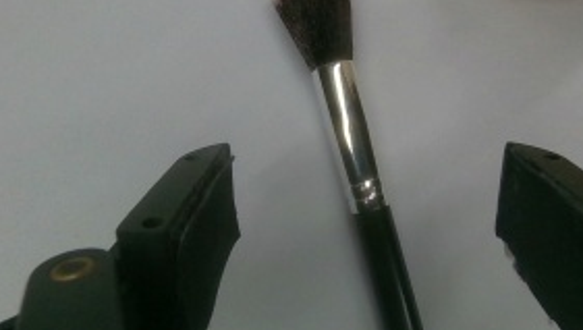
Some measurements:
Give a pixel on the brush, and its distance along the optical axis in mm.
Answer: (351, 154), 136mm
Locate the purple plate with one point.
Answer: Not in frame.
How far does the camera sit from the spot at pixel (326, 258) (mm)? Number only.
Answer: 143
